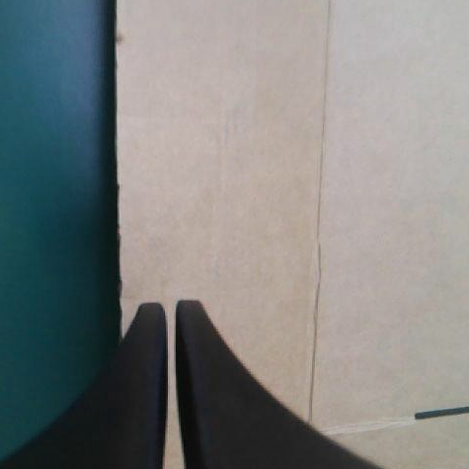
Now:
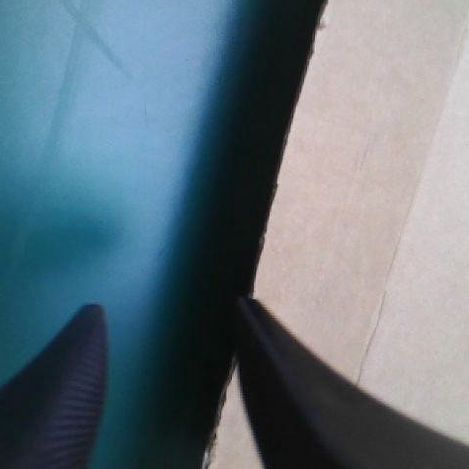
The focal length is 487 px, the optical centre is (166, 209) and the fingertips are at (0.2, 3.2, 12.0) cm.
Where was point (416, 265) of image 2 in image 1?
[348, 213]
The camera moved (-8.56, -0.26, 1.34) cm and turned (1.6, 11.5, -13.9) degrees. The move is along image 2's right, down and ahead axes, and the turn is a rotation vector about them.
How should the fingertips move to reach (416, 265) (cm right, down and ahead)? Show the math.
In image 1: (348, 213)
Lens distortion: small
Corrected for the turn = (348, 213) rotated by (-1.6, -11.5, 13.9) degrees = (237, 256)
Parallax in x = 237 - 416 = -179 px
Pixels from centre = 237 - 166 = 71 px
Depth = (focal length · move right - pixels from centre · move ahead) / parallax = (487 · (-8.56) - 71 · 1.34) / (-179) = (-4168.72 - 95.14) / (-179) = -4263.86 / (-179) = 23.8 cm
Right of the camera ≈ 12.0 cm
Down from the camera ≈ 2.7 cm
Offset = (right, down, depth) - fingertips = (12.0, 2.7, 23.8) - (0.2, 3.2, 12.0) = (11.8, -0.5, 11.8) cm
Would the fingertips close on that exact spot? no
